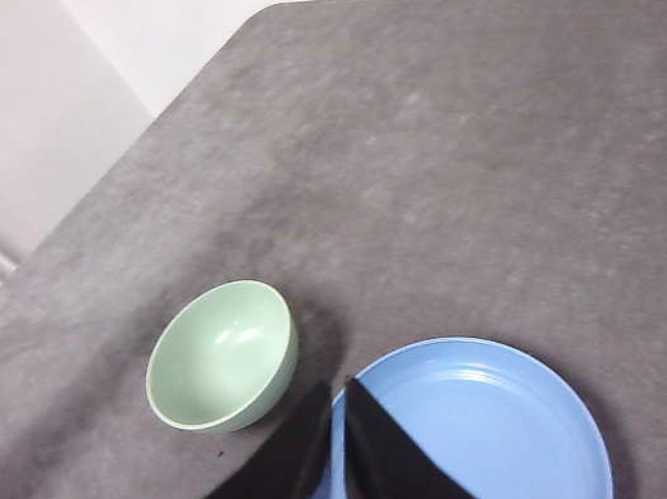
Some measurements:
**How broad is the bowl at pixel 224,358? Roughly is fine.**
~13 cm

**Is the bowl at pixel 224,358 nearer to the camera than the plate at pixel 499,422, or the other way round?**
the plate

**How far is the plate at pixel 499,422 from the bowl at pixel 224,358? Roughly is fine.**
~25 cm

